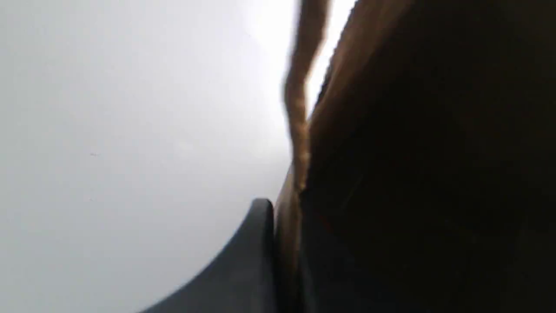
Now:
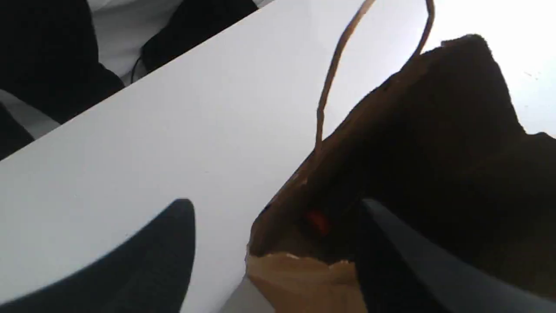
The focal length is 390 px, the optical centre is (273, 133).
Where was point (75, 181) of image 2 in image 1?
out of view
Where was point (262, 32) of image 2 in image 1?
out of view
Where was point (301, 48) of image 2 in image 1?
out of view
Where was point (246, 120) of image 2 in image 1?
[148, 71]
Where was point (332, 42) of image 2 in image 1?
out of view
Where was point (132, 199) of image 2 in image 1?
out of view
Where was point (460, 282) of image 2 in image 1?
on the gripper
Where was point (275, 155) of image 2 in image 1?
[195, 123]
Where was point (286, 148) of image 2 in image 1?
[212, 113]
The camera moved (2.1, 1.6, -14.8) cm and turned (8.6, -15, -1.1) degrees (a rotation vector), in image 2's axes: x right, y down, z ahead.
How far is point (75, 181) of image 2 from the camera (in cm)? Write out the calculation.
Same point in image 1: out of view, so can't triangulate
Depth ≈ 48.8 cm
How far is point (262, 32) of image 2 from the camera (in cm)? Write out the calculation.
Same point in image 1: out of view, so can't triangulate
Depth ≈ 58.5 cm
